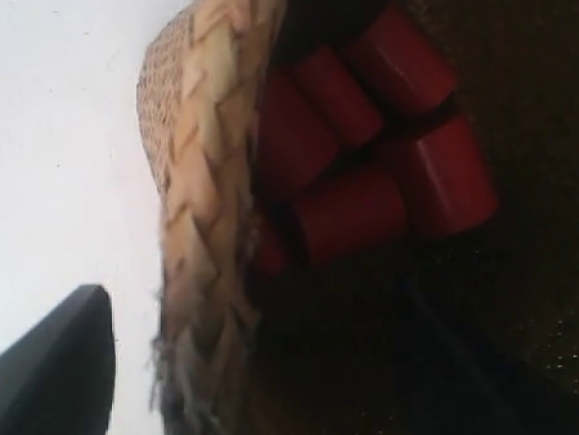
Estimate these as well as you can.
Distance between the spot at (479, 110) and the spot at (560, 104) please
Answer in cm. 4.6 centimetres
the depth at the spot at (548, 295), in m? 0.310 metres
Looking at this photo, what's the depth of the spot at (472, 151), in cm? 32.1 centimetres
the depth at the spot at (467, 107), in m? 0.352 metres
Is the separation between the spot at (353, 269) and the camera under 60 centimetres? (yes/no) yes
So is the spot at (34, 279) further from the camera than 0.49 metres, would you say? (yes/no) no
